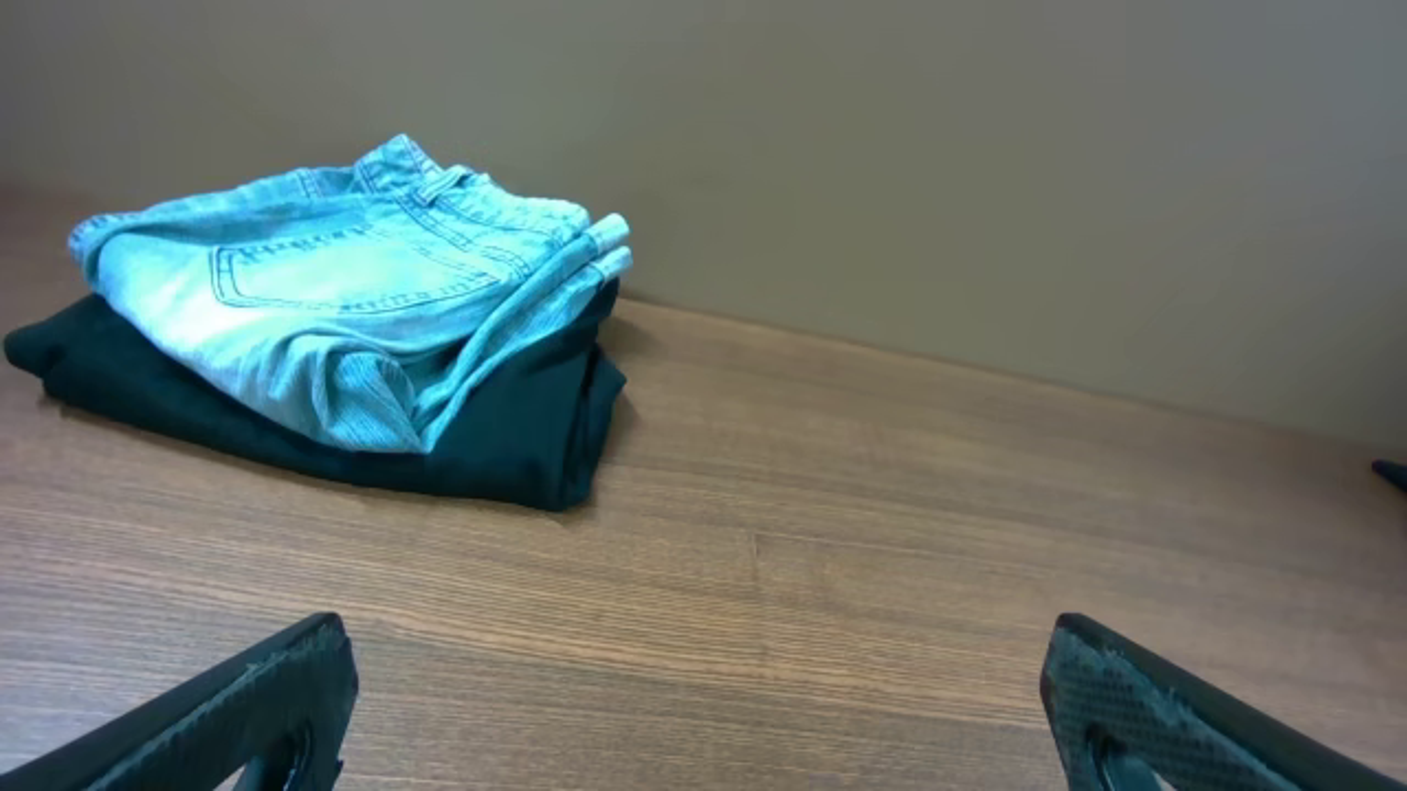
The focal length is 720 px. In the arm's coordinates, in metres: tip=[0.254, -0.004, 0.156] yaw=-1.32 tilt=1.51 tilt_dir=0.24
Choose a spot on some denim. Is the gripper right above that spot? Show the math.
Denim: pixel (339, 286)
Going straight down, the gripper lands: below the image
Gap right in the image: about -0.183 m
Gap up in the image: about 0.302 m
Image right, in the arm's axes = (cos(yaw), sin(yaw)) = (cos(-1.32), sin(-1.32)) = (0.248, -0.969)
Image up, in the arm's axes = (-sin(yaw), cos(yaw)) = (0.969, 0.248)
Move = gap right * image right + gap up * image up = -0.183 * (0.248, -0.969) + 0.302 * (0.969, 0.248) = (0.247, 0.252) m
New position = tip + move = (0.254, -0.004) + (0.247, 0.252) = (0.501, 0.248) m
Length of the move = sqrt(0.247^2 + 0.252^2) = 0.353 m
Lined up (within 0.02 m)? 0.353 >= 0.02, so no
